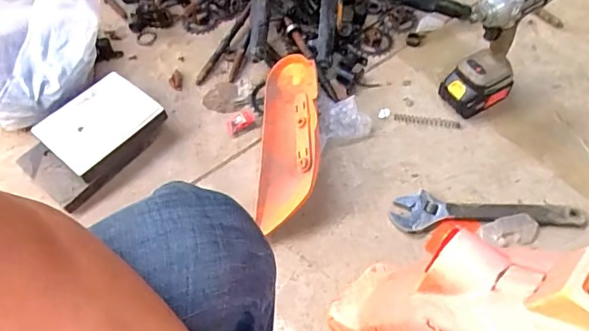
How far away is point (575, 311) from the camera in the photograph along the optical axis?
11.92 inches

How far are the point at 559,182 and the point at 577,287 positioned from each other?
565mm

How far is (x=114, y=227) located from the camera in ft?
0.881

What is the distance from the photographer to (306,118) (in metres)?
0.852

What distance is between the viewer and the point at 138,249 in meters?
0.257

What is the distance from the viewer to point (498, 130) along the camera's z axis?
0.862 metres

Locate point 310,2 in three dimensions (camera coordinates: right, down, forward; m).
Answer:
(0.035, -0.347, 1.016)

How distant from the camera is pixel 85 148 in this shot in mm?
860

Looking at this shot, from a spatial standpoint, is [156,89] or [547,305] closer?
[547,305]

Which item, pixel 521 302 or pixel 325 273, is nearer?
pixel 521 302

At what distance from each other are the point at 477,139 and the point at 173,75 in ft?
1.965

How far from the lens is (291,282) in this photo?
736 millimetres

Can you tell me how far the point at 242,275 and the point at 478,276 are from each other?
189 millimetres

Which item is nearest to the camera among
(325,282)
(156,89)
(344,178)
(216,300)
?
(216,300)

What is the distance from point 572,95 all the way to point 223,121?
2.142 feet

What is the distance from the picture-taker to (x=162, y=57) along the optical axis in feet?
3.381

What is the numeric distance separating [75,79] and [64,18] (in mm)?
126

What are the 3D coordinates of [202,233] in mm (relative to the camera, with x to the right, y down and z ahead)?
(-51, 37, 266)

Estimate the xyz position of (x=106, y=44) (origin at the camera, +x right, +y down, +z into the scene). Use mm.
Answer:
(-400, -258, 1010)

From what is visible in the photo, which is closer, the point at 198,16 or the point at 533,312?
the point at 533,312

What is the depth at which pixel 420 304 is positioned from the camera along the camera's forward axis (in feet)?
1.256

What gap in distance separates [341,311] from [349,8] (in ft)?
2.406

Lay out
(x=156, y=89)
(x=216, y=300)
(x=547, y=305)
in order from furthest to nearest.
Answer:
(x=156, y=89) → (x=547, y=305) → (x=216, y=300)
